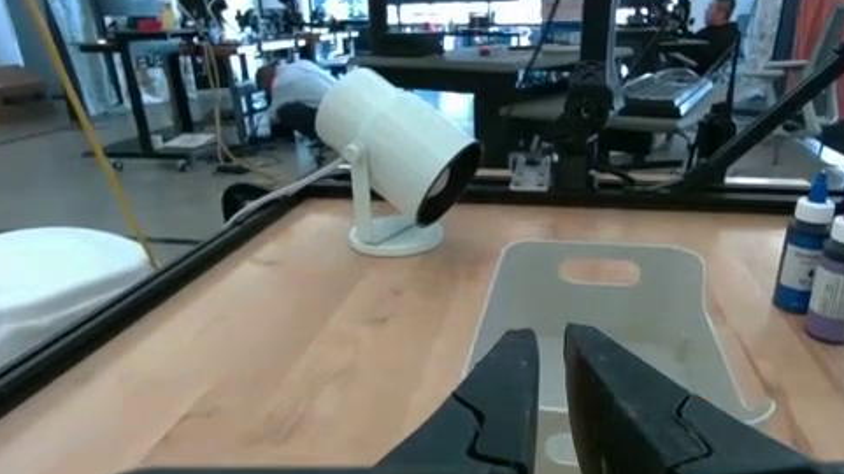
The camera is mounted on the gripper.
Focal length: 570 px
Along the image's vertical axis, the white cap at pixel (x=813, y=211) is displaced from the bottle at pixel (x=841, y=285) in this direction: up.
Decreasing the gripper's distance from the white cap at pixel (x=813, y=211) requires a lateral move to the right.
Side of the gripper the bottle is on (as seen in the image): right
